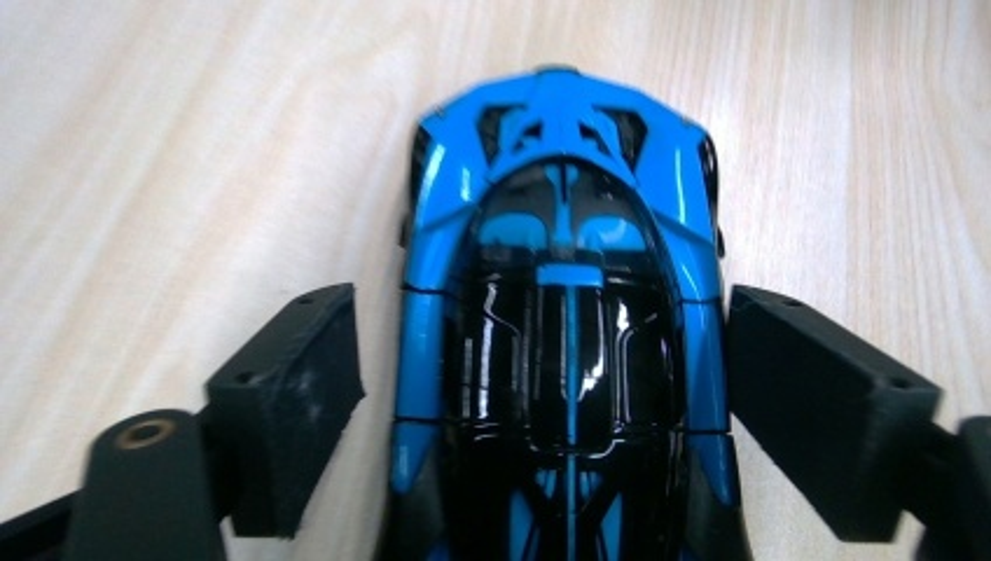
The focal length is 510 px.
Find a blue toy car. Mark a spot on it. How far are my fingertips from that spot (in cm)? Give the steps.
Where the fingertips would meet: at (538, 314), depth ≈ 11.4 cm
Blue toy car: at (562, 440), depth ≈ 7.1 cm
Forward = object depth - fingertip depth = 7.1 - 11.4 = -4.3 cm
Right of the fingertips ≈ 0.0 cm
Down from the fingertips ≈ 1.5 cm
Straight-line distance = √(forward² + right² + down²) = √((-4.3)² + 0.0² + 1.5²) = 4.6 cm
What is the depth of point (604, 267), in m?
0.085
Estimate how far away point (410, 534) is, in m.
0.072
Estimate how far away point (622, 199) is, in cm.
9.1
